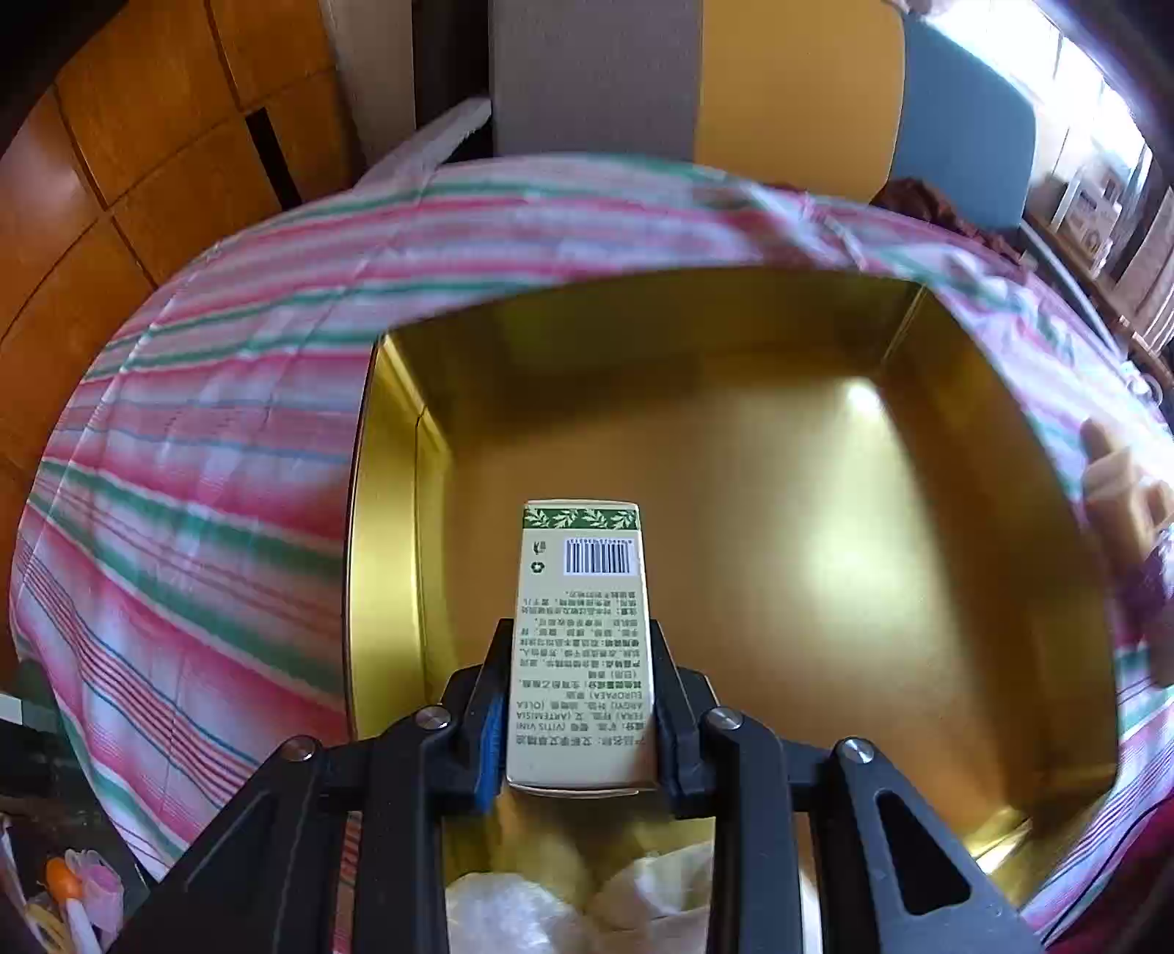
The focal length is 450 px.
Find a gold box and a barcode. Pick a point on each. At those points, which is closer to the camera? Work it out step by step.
Gold box: at (771, 514), depth ≈ 16.6 cm
Barcode: at (598, 558), depth ≈ 10.3 cm
Compare the depths: 10.3 < 16.6
Closer: barcode
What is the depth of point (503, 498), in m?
0.175
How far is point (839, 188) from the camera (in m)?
0.566
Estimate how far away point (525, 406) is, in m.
0.194
